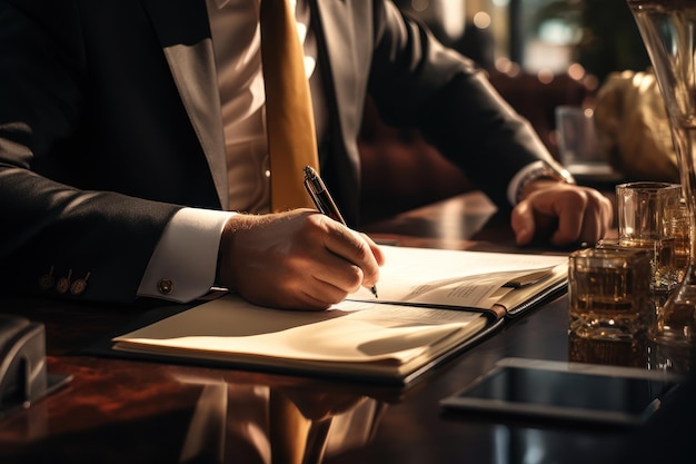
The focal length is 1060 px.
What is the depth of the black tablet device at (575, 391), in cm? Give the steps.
Edge pixels: (441, 400), (649, 418)
True size ~ 15.1 cm
Size in pixels = sqrt((649 - 441)**2 + (418 - 400)**2) = 209 px
Depth = focal length * true size / size in pixels = 1060 * 15.1 / 209 = 76.6 cm
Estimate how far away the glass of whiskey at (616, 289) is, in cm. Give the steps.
Edge pixels: (611, 249), (611, 341)
True size ~ 8.3 cm
Size in pixels = 341 - 249 = 92 px
Depth = focal length * true size / size in pixels = 1060 * 8.3 / 92 = 95.6 cm
